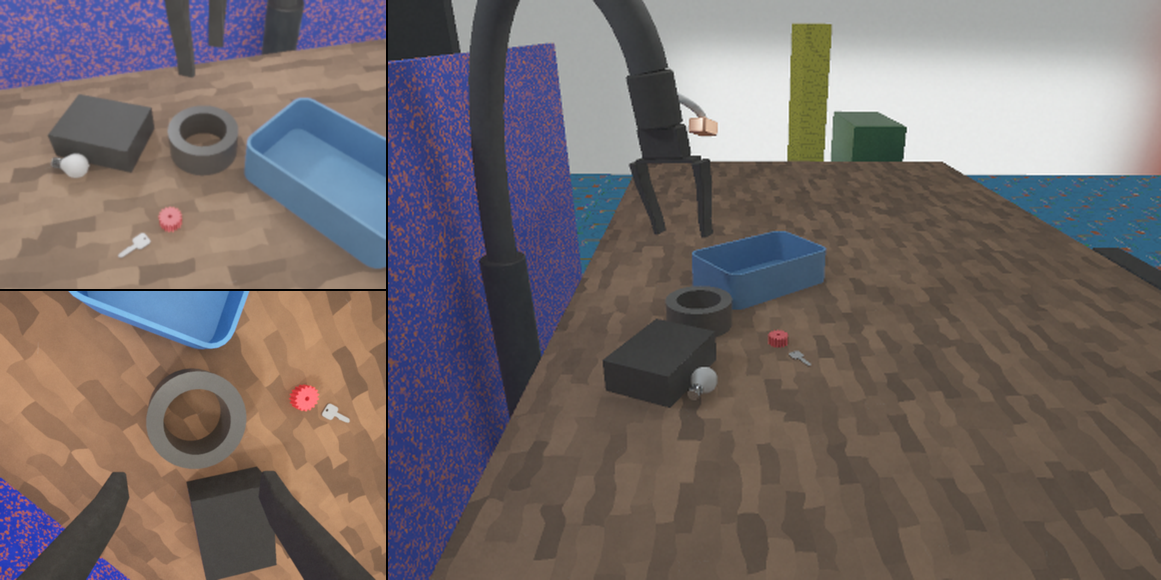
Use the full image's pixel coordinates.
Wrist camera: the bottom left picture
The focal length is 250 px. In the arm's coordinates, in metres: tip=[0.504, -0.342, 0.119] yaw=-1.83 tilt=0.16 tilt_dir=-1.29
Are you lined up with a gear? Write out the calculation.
Gear: pixel (304, 397)
Spot straight below the gripper: (175, 420)
Offset right in the image ≈ 0.166 m
Offset up in the image ≈ 0.027 m
Image right, in the arm's axes = (cos(yaw), sin(yaw)) = (cos(-1.83), sin(-1.83)) = (-0.256, -0.967)
Image up, in the arm's axes = (-sin(yaw), cos(yaw)) = (0.967, -0.256)
Move = offset right * image right + offset up * image up = 0.166 * (-0.256, -0.967) + 0.027 * (0.967, -0.256) = (-0.016, -0.167) m
New position = tip + move = (0.504, -0.342) + (-0.016, -0.167) = (0.488, -0.509) m
Length of the move = sqrt((-0.016)^2 + (-0.167)^2) = 0.168 m
Lined up (within 0.02 m)? 0.168 >= 0.02, so no
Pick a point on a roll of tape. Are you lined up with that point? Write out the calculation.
Roll of tape: pixel (213, 441)
Spot straight below the gripper: (175, 420)
Offset right in the image ≈ 0.044 m
Offset up in the image ≈ -0.021 m
Image right, in the arm's axes = (cos(yaw), sin(yaw)) = (cos(-1.83), sin(-1.83)) = (-0.256, -0.967)
Image up, in the arm's axes = (-sin(yaw), cos(yaw)) = (0.967, -0.256)
Move = offset right * image right + offset up * image up = 0.044 * (-0.256, -0.967) + (-0.021) * (0.967, -0.256) = (-0.032, -0.037) m
New position = tip + move = (0.504, -0.342) + (-0.032, -0.037) = (0.472, -0.379) m
Length of the move = sqrt((-0.032)^2 + (-0.037)^2) = 0.049 m
Lined up (within 0.02 m)? 0.049 >= 0.02, so no
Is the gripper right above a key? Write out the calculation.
Key: pixel (333, 413)
Spot straight below the gripper: (175, 420)
Offset right in the image ≈ 0.220 m
Offset up in the image ≈ 0.001 m
Image right, in the arm's axes = (cos(yaw), sin(yaw)) = (cos(-1.83), sin(-1.83)) = (-0.256, -0.967)
Image up, in the arm's axes = (-sin(yaw), cos(yaw)) = (0.967, -0.256)
Move = offset right * image right + offset up * image up = 0.220 * (-0.256, -0.967) + 0.001 * (0.967, -0.256) = (-0.055, -0.213) m
New position = tip + move = (0.504, -0.342) + (-0.055, -0.213) = (0.449, -0.555) m
Length of the move = sqrt((-0.055)^2 + (-0.213)^2) = 0.220 m
Lined up (within 0.02 m)? 0.220 >= 0.02, so no
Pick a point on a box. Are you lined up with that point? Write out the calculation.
Box: pixel (231, 524)
Spot straight below the gripper: (175, 420)
Offset right in the image ≈ 0.065 m
Offset up in the image ≈ -0.130 m
Image right, in the arm's axes = (cos(yaw), sin(yaw)) = (cos(-1.83), sin(-1.83)) = (-0.256, -0.967)
Image up, in the arm's axes = (-sin(yaw), cos(yaw)) = (0.967, -0.256)
Move = offset right * image right + offset up * image up = 0.065 * (-0.256, -0.967) + (-0.130) * (0.967, -0.256) = (-0.142, -0.030) m
New position = tip + move = (0.504, -0.342) + (-0.142, -0.030) = (0.362, -0.372) m
Length of the move = sqrt((-0.142)^2 + (-0.030)^2) = 0.145 m
Lined up (within 0.02 m)? 0.145 >= 0.02, so no
